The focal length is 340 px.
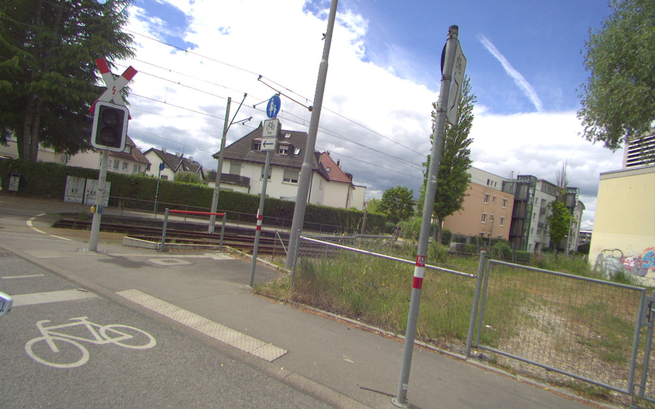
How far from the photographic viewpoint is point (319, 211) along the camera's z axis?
1090 inches

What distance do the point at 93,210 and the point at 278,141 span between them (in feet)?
51.8

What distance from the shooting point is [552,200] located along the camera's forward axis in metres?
66.4

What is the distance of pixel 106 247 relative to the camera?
8.54 m

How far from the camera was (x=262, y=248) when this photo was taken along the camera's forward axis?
15367 mm

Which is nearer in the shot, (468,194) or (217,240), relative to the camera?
(217,240)

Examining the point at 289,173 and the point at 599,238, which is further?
the point at 289,173

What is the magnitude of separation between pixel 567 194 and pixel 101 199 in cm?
7788

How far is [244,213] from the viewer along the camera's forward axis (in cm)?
2395

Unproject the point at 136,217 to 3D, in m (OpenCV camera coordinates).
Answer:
(-9.70, 0.21, 16.94)

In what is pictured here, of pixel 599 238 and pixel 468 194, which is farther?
pixel 468 194

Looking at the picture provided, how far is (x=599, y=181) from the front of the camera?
2426 cm

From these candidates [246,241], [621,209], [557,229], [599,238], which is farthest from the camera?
[557,229]

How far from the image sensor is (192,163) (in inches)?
3064

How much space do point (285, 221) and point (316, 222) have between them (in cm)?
257

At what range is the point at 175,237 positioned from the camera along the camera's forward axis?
586 inches

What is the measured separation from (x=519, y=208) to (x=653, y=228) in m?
35.9

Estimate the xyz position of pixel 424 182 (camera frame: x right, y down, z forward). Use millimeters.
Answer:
(11087, -3498, 39242)

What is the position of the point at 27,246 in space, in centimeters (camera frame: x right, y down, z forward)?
(-661, 70, 739)

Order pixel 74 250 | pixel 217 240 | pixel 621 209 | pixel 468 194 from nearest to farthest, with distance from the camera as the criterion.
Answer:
1. pixel 74 250
2. pixel 217 240
3. pixel 621 209
4. pixel 468 194

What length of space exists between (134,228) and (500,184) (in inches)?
2111

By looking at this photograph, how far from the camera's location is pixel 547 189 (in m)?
65.0

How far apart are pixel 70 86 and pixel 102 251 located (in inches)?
571
